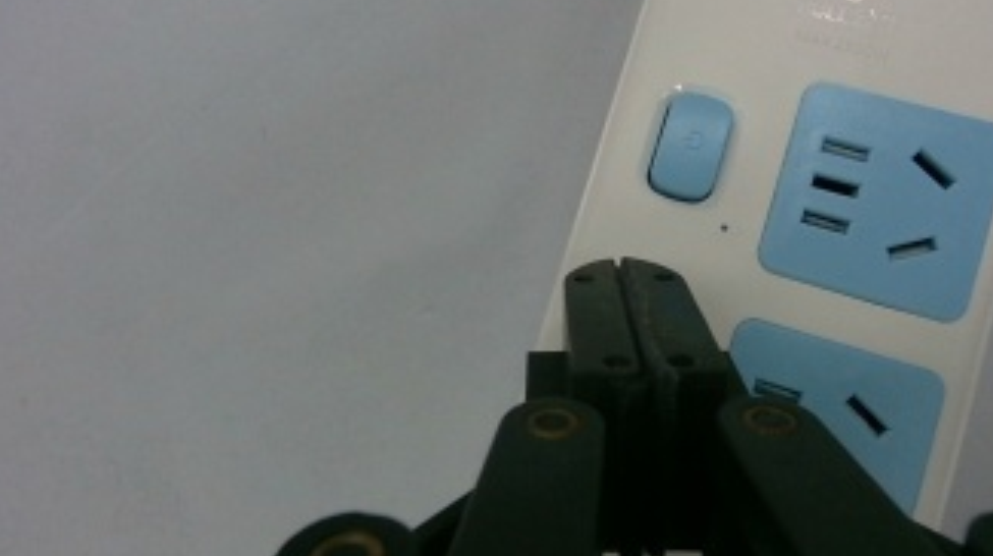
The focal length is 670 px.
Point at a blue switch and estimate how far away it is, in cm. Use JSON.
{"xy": [692, 142], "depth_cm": 11.4}
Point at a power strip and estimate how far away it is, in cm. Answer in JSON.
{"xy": [896, 87], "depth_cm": 11.2}
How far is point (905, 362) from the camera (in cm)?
10.7
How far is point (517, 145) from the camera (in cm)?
15.1
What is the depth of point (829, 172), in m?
0.111
